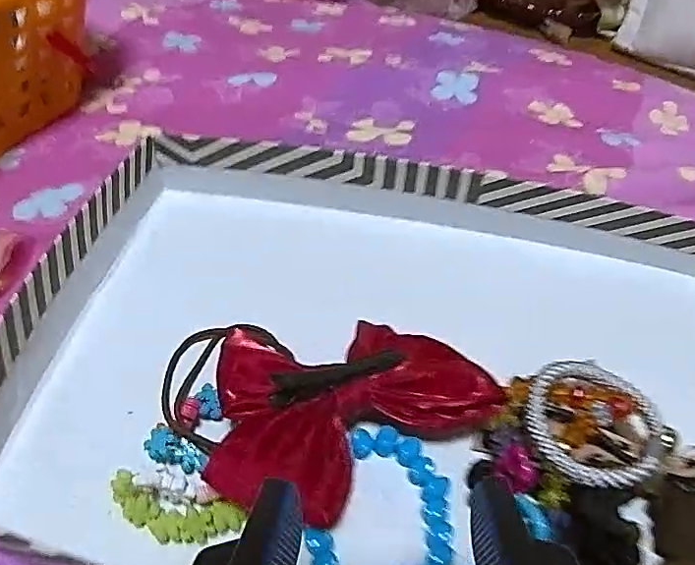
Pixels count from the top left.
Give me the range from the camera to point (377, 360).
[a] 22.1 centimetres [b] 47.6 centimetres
[a] 22.1 centimetres

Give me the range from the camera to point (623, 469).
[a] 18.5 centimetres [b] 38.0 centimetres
[a] 18.5 centimetres

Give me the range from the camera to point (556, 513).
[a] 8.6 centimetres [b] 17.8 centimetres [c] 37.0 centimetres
[b] 17.8 centimetres

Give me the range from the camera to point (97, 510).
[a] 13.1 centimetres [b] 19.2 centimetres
[b] 19.2 centimetres

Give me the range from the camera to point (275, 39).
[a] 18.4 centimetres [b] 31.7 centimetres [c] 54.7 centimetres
[c] 54.7 centimetres

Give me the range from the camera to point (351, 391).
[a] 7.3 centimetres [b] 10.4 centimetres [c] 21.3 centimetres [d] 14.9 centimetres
[c] 21.3 centimetres

